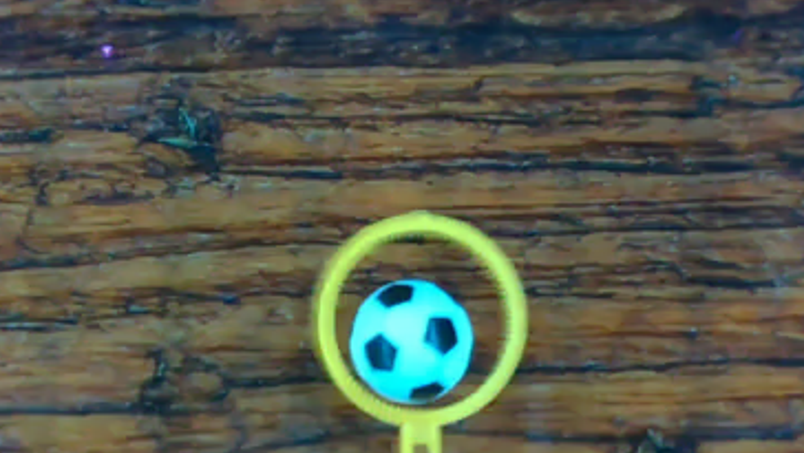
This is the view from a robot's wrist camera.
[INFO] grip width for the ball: 3.5 cm
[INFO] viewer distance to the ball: 27.3 cm
